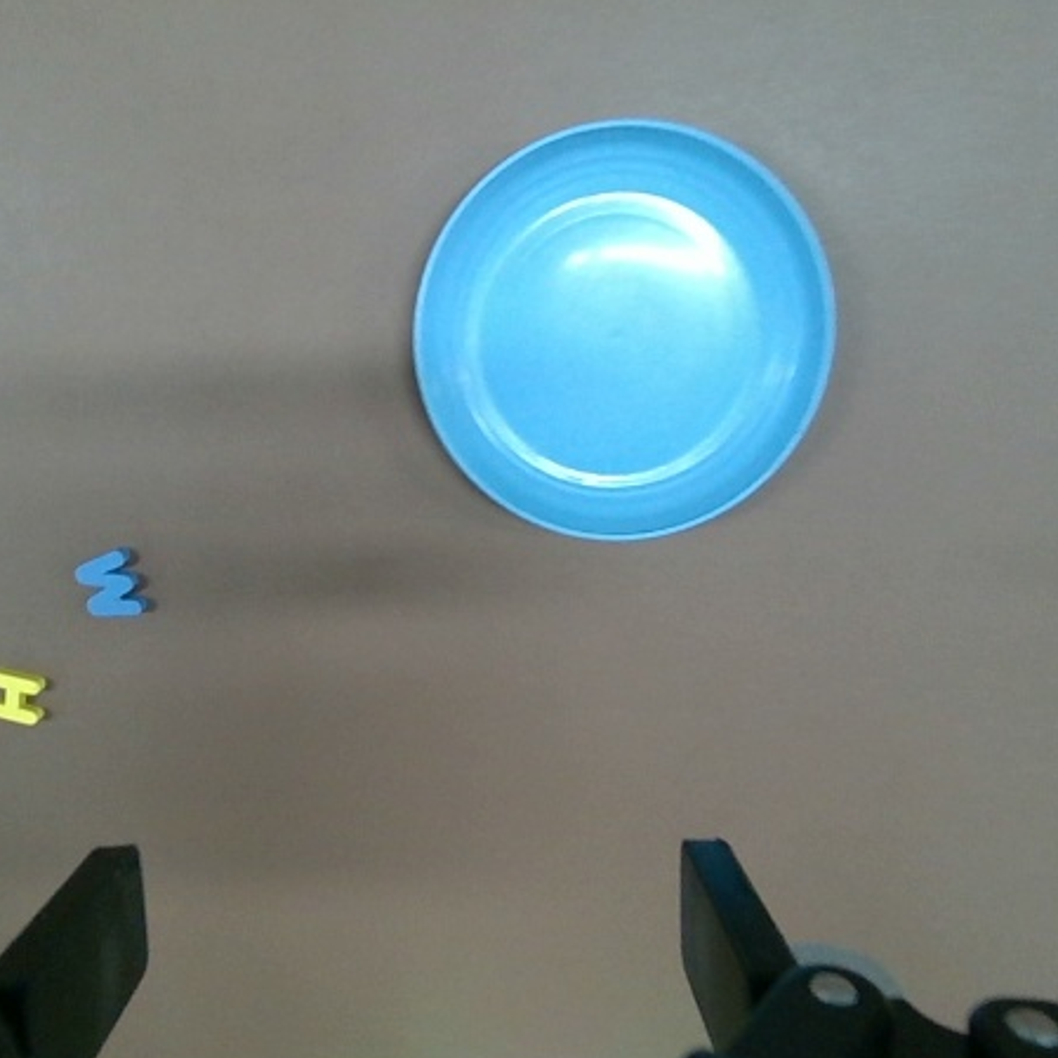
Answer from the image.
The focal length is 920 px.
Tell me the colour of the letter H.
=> The letter H is yellow.
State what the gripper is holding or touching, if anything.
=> The gripper isn't holding anything; the space between its fingers is empty.
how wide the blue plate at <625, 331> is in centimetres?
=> 19.9 cm
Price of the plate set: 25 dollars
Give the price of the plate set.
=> 25 dollars
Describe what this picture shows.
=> A round blue plate and two small letters, one blue and one yellow, lie on a plain brownish-grey surface, with dark gripper fingers at the bottom edge.
